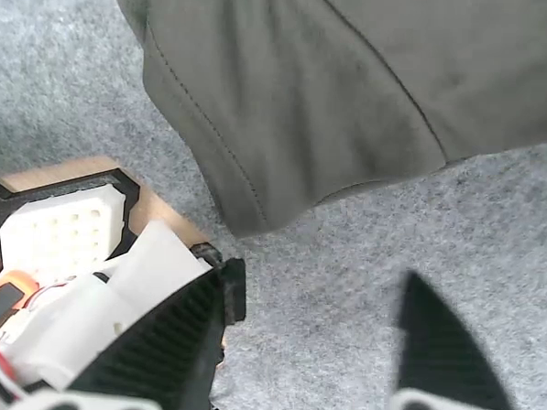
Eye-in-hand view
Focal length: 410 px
- For this photo, is the wooden board at pixel (156,210) or the olive shirt at pixel (340,86) closer to the camera?
(A) the wooden board
(B) the olive shirt
- (B) the olive shirt
- What's the range from the camera to point (376,395)?
(A) 15.7 inches
(B) 9.6 inches
(C) 3.6 inches
(D) 5.9 inches
- (B) 9.6 inches
- the depth at point (190,346)?
(A) 3.7 inches
(B) 1.9 inches
(C) 1.0 inches
(D) 0.5 inches
- (A) 3.7 inches
- Depth-wise, point (270,178) or point (213,399): which comes first?
(A) point (270,178)
(B) point (213,399)
- (A) point (270,178)
- Depth of point (370,293) from the viewer?
(A) 37.1 inches
(B) 8.2 inches
(C) 79.1 inches
(D) 17.4 inches
- (B) 8.2 inches
- Range to point (276,14)?
(A) 5.9 inches
(B) 1.9 inches
(C) 3.4 inches
- (A) 5.9 inches
